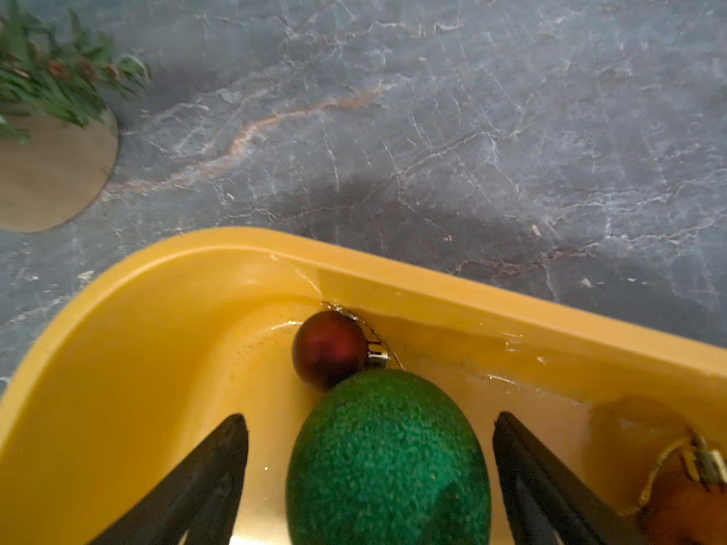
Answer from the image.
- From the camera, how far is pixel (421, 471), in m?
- 0.070 m
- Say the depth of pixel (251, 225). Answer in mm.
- 149 mm
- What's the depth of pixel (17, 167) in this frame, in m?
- 0.124 m
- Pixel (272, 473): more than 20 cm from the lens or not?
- nope
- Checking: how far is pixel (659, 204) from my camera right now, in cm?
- 13.9 cm
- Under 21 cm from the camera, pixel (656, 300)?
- yep
